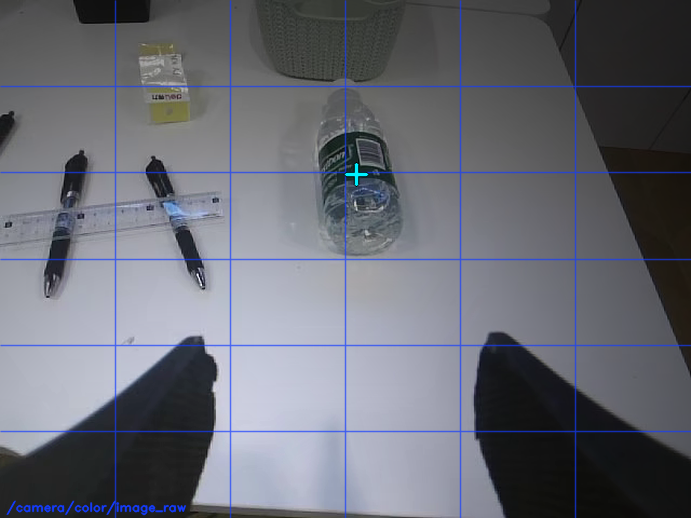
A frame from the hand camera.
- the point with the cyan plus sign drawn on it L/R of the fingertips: Right.
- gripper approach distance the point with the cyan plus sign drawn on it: 10.9 inches.
